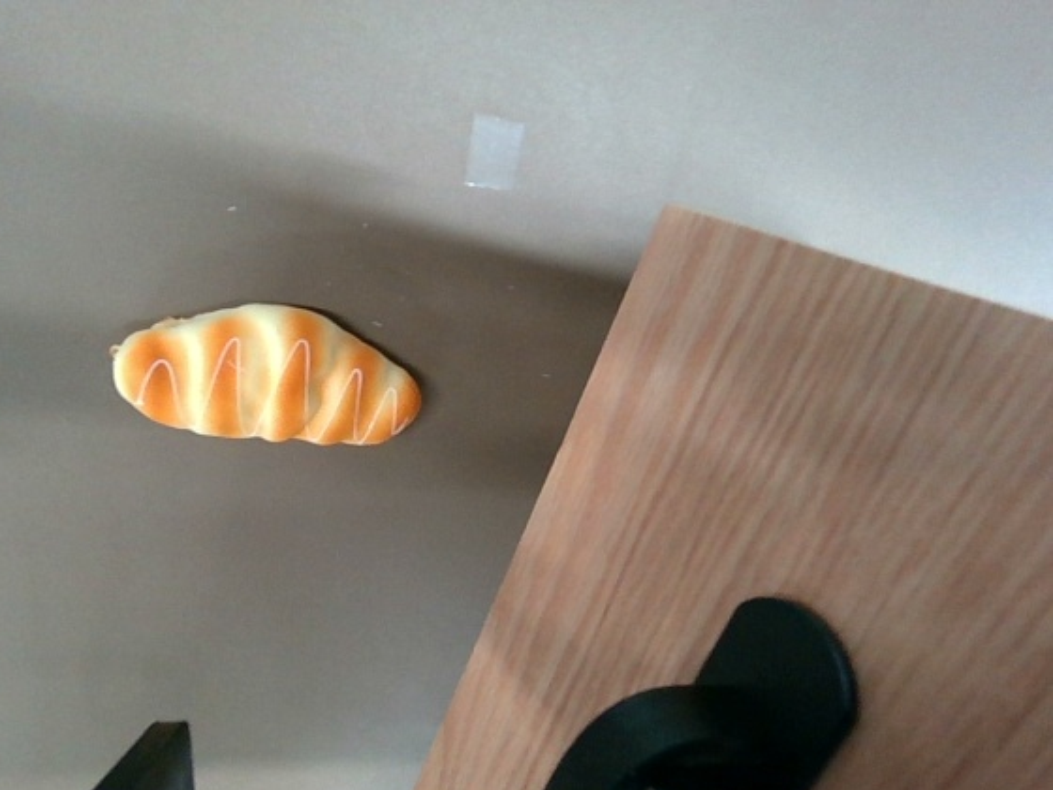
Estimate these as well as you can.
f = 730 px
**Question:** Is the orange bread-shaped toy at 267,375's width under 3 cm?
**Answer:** no

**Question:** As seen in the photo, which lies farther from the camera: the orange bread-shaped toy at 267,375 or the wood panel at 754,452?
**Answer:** orange bread-shaped toy

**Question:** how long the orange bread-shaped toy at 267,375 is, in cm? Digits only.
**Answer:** 13.5

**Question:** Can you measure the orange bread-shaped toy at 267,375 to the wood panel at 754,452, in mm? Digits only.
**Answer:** 216

